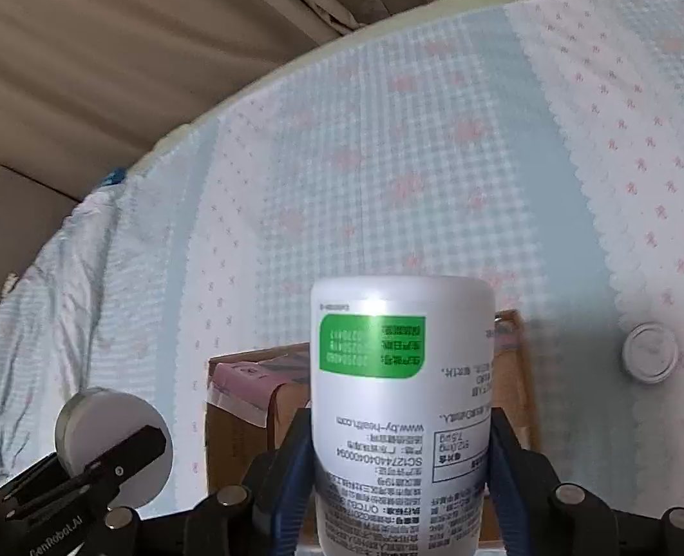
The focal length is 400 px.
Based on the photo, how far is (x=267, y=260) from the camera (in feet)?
1.75

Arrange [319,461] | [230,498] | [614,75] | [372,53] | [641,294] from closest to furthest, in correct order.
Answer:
1. [230,498]
2. [319,461]
3. [641,294]
4. [614,75]
5. [372,53]

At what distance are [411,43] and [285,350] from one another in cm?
51.1

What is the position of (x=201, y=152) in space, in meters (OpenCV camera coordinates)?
(-0.296, -0.262, 0.758)

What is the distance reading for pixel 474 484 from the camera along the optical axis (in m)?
0.09

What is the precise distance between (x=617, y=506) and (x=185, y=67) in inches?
41.37

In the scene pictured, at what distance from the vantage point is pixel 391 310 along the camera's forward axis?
86 millimetres

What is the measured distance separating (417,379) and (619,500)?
0.30 meters

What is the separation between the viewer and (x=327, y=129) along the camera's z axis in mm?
570

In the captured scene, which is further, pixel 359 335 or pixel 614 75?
pixel 614 75

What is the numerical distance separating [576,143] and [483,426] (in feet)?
1.29

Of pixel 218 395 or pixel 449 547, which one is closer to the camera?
pixel 449 547

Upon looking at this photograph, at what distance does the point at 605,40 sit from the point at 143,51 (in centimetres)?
88.8

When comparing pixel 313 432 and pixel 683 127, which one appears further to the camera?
pixel 683 127

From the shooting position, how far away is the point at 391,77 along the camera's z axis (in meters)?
0.54

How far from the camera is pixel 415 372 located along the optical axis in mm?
84

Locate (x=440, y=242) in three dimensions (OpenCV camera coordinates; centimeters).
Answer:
(10.2, -3.8, 40.5)

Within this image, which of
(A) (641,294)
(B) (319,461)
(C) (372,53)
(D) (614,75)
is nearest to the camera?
(B) (319,461)

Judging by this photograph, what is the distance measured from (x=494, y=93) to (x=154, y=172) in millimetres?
765

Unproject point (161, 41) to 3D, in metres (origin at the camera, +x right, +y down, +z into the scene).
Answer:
(-0.412, -0.519, 0.686)

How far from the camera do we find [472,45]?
19.07 inches

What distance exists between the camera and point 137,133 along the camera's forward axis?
0.97m

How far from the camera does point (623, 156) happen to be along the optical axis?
0.32m
